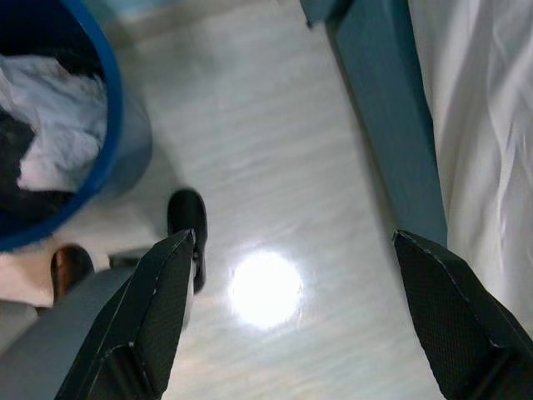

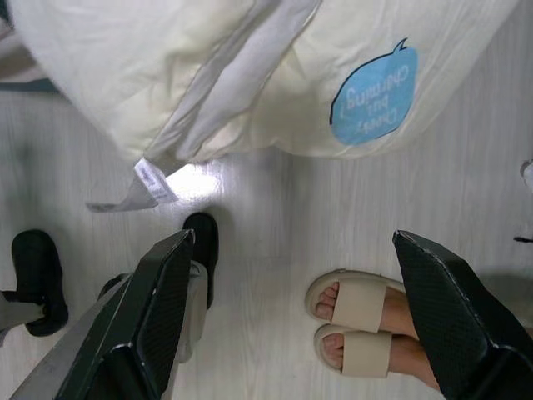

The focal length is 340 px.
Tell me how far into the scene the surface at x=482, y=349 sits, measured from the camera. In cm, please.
6.7 centimeters
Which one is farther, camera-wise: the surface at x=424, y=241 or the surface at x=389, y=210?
The surface at x=389, y=210
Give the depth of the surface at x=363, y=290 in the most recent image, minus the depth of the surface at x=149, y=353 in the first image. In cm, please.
55.6 centimeters
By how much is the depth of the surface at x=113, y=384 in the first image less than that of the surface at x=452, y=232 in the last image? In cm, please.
60.8 centimeters
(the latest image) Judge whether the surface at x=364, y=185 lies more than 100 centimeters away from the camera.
No
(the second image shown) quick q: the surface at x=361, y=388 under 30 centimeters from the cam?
No
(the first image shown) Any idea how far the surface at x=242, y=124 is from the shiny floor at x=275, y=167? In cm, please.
10.0 centimeters
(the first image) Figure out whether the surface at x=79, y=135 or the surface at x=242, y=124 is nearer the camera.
The surface at x=79, y=135
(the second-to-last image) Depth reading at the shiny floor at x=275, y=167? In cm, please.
63.8 centimeters
